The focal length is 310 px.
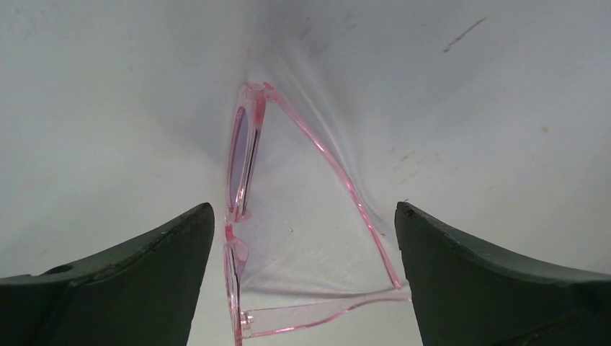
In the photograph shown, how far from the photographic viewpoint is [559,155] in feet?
0.65

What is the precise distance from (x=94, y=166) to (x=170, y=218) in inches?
1.86

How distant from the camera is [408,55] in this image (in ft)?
0.53

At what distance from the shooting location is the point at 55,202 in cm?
16.7

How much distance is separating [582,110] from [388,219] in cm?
13.4

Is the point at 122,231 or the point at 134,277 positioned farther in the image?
the point at 122,231

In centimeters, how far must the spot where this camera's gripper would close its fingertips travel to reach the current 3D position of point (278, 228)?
4.7

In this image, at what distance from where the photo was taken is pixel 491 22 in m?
0.16

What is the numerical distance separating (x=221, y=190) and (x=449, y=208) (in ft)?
0.47

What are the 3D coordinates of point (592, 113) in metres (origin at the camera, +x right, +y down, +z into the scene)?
(0.176, -0.037, 0.189)

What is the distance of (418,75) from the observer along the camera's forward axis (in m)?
0.17

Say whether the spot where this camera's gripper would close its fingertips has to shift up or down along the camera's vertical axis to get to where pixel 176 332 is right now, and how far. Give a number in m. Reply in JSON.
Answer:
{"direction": "down", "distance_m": 0.037}

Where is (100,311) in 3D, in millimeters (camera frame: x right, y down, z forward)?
(-46, 30, 68)

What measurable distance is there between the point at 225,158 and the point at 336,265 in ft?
0.34

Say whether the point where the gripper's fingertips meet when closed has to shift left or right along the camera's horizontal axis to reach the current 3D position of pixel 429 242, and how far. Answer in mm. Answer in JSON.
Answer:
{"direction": "right", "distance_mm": 44}

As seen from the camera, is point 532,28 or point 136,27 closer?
point 136,27

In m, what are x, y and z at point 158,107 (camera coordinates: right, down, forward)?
(-0.074, -0.033, 0.154)

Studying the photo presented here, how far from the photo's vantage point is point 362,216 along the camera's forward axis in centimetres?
19.5

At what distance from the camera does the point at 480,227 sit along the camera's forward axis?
8.34 inches

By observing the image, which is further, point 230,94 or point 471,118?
point 471,118

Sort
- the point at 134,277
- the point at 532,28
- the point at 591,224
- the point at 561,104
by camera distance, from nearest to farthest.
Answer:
the point at 134,277
the point at 532,28
the point at 561,104
the point at 591,224

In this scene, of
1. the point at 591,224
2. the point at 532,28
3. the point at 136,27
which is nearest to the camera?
the point at 136,27

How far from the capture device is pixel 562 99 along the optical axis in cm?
18.2

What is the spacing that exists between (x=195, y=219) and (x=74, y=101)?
3.51 inches

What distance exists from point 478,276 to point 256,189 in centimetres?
12.6

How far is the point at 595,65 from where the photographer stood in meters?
0.18

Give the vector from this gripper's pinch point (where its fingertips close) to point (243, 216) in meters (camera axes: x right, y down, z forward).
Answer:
(-0.036, 0.008, 0.035)
